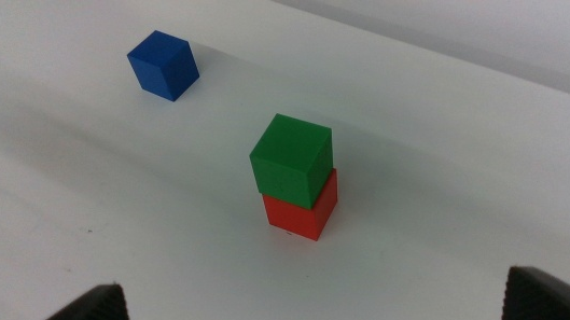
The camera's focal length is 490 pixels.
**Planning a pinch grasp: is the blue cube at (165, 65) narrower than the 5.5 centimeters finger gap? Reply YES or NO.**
NO

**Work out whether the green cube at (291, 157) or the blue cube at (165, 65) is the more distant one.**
the blue cube

